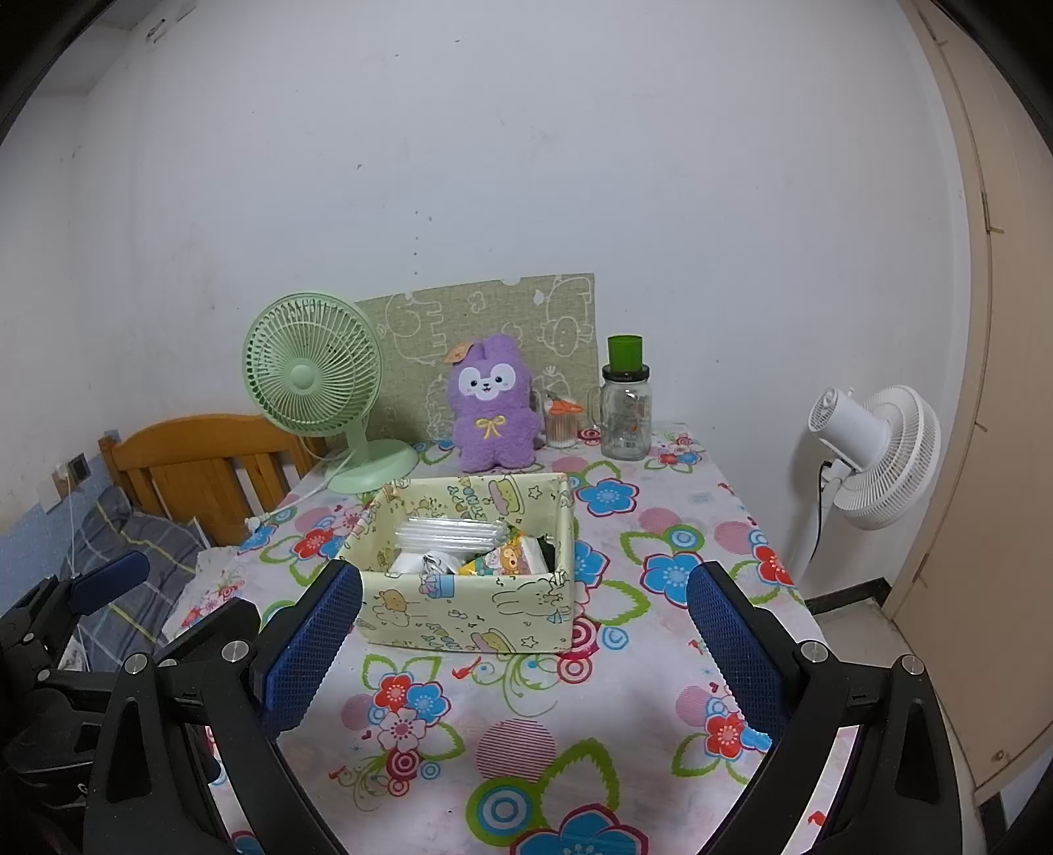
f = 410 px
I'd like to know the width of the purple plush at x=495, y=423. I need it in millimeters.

About 123 millimeters

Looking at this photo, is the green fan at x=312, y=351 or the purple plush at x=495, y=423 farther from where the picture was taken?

The purple plush

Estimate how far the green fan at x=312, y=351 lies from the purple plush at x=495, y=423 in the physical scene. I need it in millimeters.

About 284 millimeters

